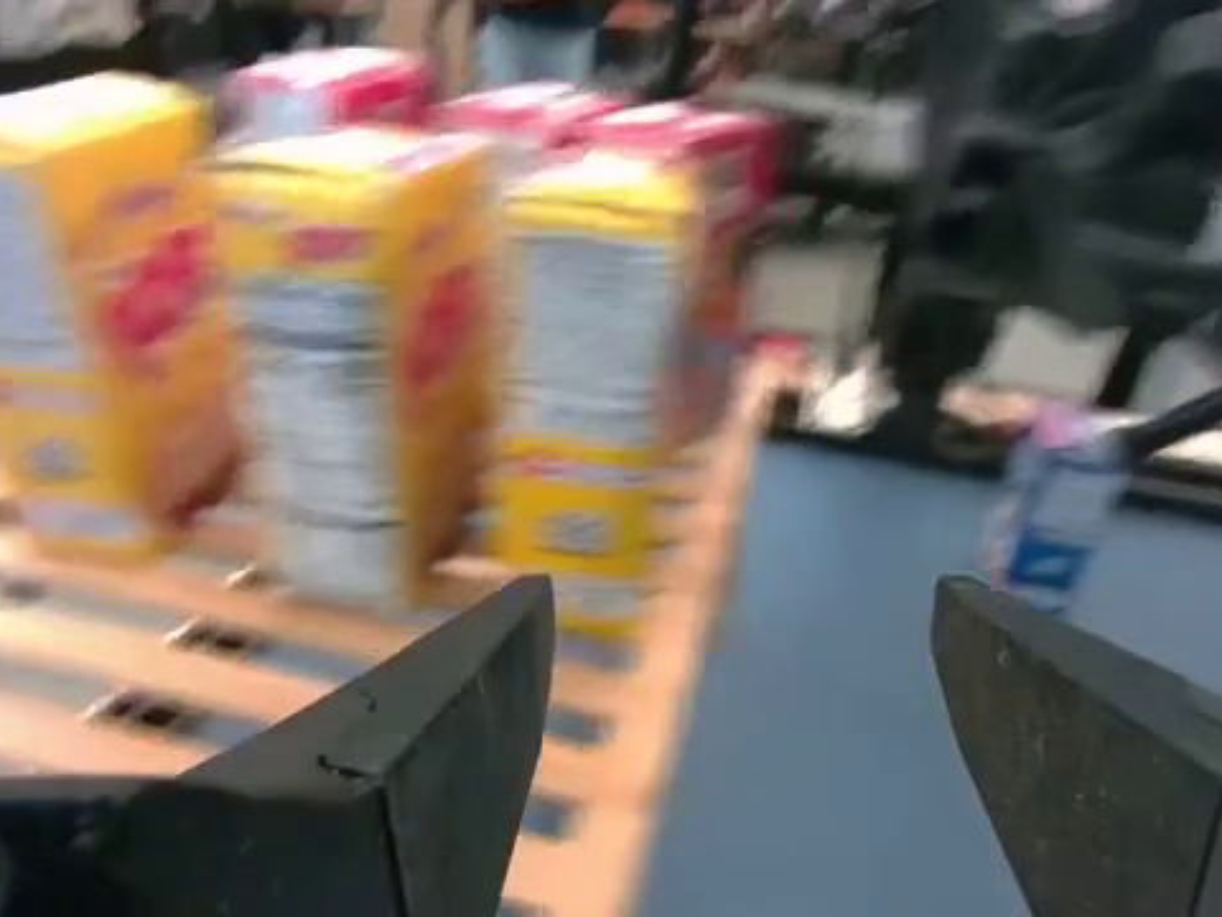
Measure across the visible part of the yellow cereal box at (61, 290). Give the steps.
Physical size ≈ 12.6 cm
Edge pixels: (21, 93), (117, 559)
Apparent size = √((117 − 21)² + (559 − 93)²) = 476 px
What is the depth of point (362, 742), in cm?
6.3
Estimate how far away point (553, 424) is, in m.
0.200
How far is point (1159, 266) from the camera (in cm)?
35.1
